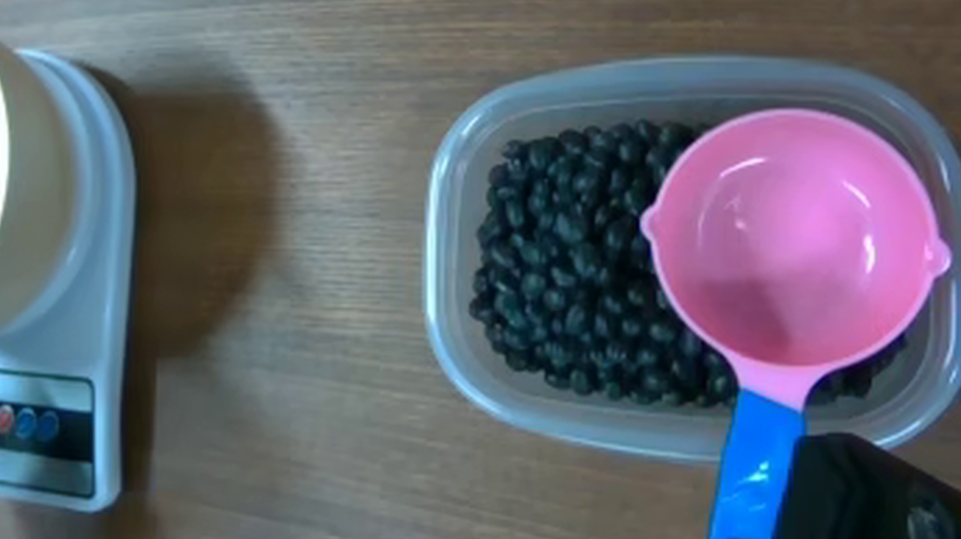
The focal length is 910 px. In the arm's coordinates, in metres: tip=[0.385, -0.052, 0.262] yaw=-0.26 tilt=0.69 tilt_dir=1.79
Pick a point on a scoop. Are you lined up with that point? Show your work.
Scoop: at (786, 224)
Where the gripper would land if lowered straight down: (614, 359)
Gap right in the image ≈ 0.054 m
Gap up in the image ≈ 0.041 m
Image right, in the arm's axes = (cos(yaw), sin(yaw)) = (cos(-0.26), sin(-0.26)) = (0.966, -0.257)
Image up, in the arm's axes = (-sin(yaw), cos(yaw)) = (0.257, 0.966)
Move = gap right × image right + gap up × image up = 0.054 × (0.966, -0.257) + 0.041 × (0.257, 0.966) = (0.063, 0.026) m
Goal = tip + move = (0.385, -0.052) + (0.063, 0.026) = (0.448, -0.026) m
Distance to move = √(0.063² + 0.026²) = 0.068 m
Lined up (within 0.02 m)? 0.068 ≥ 0.02, so no
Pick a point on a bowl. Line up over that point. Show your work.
Bowl: at (699, 90)
Where the gripper would land if lowered straight down: (614, 359)
Gap right in the image ≈ 0.031 m
Gap up in the image ≈ 0.084 m
Image right, in the arm's axes = (cos(yaw), sin(yaw)) = (cos(-0.26), sin(-0.26)) = (0.966, -0.257)
Image up, in the arm's axes = (-sin(yaw), cos(yaw)) = (0.257, 0.966)
Move = gap right × image right + gap up × image up = 0.031 × (0.966, -0.257) + 0.084 × (0.257, 0.966) = (0.052, 0.073) m
Goal = tip + move = (0.385, -0.052) + (0.052, 0.073) = (0.437, 0.021) m
Distance to move = √(0.052² + 0.073²) = 0.090 m
Lined up to begin with (within 0.02 m)? 0.090 ≥ 0.02, so no
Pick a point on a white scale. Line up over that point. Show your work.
White scale: at (23, 386)
Where the gripper would land if lowered straight down: (614, 359)
Gap right in the image ≈ -0.281 m
Gap up in the image ≈ -0.023 m
Image right, in the arm's axes = (cos(yaw), sin(yaw)) = (cos(-0.26), sin(-0.26)) = (0.966, -0.257)
Image up, in the arm's axes = (-sin(yaw), cos(yaw)) = (0.257, 0.966)
Move = gap right × image right + gap up × image up = -0.281 × (0.966, -0.257) + (-0.023) × (0.257, 0.966) = (-0.277, 0.050) m
Goal = tip + move = (0.385, -0.052) + (-0.277, 0.050) = (0.108, -0.002) m
Distance to move = √((-0.277)² + 0.050²) = 0.281 m
Lined up to begin with (within 0.02 m)? 0.281 ≥ 0.02, so no
